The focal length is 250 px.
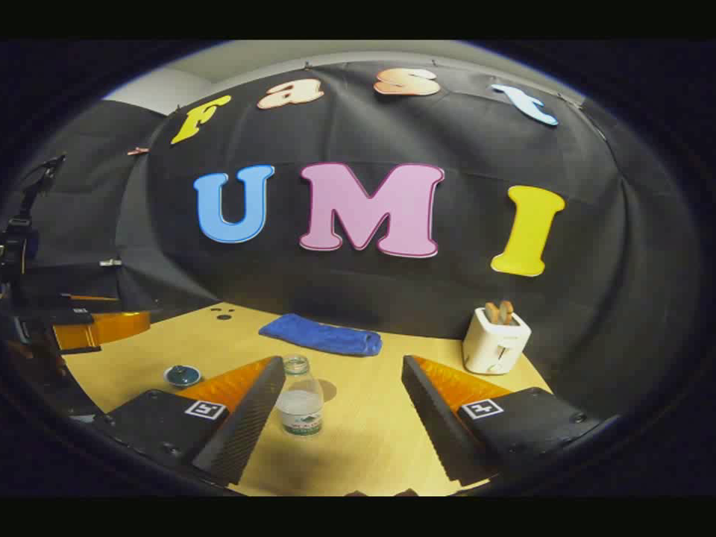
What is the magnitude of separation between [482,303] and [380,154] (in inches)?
22.70

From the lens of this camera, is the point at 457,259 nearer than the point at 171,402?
No

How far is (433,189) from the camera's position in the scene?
0.59m

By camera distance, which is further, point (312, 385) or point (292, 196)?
point (292, 196)

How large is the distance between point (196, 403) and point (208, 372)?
558 millimetres

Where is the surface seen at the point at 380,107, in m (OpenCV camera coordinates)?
(0.073, -0.527, 0.544)

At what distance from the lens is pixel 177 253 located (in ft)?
2.92

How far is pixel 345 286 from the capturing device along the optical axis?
745mm

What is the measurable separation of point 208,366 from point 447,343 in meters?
0.73

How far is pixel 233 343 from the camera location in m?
0.64

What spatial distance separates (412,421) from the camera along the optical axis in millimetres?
363

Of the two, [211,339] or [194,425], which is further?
[211,339]

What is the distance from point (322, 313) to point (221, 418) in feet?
2.47

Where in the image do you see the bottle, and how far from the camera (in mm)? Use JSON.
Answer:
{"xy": [301, 399], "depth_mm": 243}

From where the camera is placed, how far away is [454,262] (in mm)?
640

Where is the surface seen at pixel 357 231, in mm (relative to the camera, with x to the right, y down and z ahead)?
(0, -119, 671)

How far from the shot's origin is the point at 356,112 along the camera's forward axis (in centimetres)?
56.1

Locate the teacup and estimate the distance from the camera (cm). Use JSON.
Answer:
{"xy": [183, 375], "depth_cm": 38.9}

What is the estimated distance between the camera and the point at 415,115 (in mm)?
531
